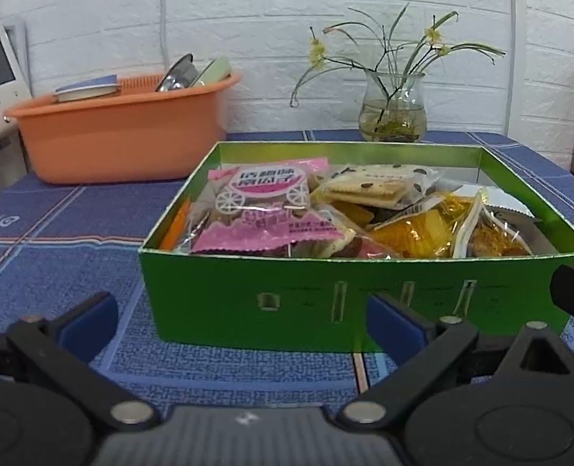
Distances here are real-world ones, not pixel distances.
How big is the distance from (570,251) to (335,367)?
17.7 centimetres

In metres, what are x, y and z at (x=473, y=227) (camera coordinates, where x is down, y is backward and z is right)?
(-0.001, -0.237, 0.121)

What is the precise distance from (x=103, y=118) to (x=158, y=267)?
11.64 inches

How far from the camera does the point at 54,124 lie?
423 millimetres

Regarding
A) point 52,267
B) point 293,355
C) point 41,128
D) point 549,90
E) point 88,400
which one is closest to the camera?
point 88,400

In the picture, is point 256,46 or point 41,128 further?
point 256,46

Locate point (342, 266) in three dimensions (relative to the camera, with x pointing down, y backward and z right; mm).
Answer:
(17, -202, 29)

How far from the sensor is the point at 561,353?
0.254 ft

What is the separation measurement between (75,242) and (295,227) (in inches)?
10.20

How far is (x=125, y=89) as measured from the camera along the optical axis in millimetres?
638

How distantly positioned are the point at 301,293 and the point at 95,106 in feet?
1.13

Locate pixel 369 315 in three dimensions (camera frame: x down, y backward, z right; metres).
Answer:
(0.029, -0.137, 0.029)

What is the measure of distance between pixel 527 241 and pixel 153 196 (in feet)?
1.31

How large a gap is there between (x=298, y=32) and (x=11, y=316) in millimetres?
607

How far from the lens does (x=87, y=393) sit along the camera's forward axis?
2.46 inches

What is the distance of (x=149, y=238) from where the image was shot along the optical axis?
0.22m

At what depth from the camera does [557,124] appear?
70.3 cm

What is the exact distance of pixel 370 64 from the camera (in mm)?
653

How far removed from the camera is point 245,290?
215 mm

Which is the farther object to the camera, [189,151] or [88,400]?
[189,151]

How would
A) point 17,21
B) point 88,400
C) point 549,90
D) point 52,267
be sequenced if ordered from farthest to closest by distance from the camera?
point 549,90 > point 17,21 > point 52,267 > point 88,400

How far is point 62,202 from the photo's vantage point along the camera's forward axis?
0.44 metres

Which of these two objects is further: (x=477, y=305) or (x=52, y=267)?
(x=52, y=267)
